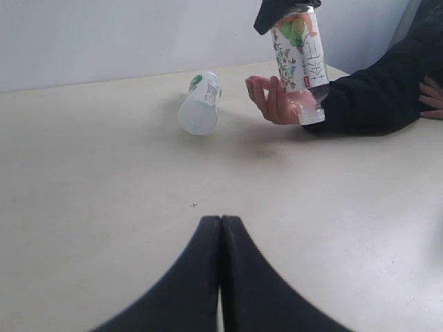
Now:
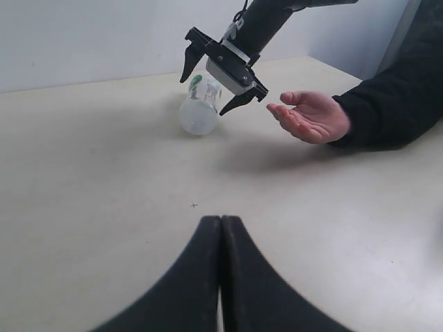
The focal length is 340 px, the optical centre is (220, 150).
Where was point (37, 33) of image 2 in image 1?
[37, 34]
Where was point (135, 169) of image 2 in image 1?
[135, 170]
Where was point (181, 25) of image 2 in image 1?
[181, 24]
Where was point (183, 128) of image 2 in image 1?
[183, 128]
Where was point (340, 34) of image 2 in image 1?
[342, 33]
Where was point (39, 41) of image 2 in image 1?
[40, 42]
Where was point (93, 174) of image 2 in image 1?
[93, 175]
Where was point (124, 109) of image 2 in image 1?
[124, 109]
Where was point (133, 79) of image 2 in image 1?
[134, 78]
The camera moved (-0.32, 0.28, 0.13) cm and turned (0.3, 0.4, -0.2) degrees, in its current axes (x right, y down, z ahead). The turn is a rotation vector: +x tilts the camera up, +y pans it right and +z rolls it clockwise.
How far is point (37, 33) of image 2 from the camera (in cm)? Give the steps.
Match in image 1: (37, 34)
Lens distortion: small
Without the rotation = (37, 34) rotated by (-0.3, -0.4, 0.2) degrees = (35, 35)
Shift in x = 35 - 37 = -2 px, too small to triangulate
Estimated depth: about 56.9 cm
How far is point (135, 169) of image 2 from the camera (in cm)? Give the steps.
Match in image 1: (135, 170)
Lens distortion: small
Without the rotation = (135, 170) rotated by (-0.3, -0.4, 0.2) degrees = (132, 172)
Shift in x = 132 - 135 = -3 px, too small to triangulate
Estimated depth: about 47.0 cm
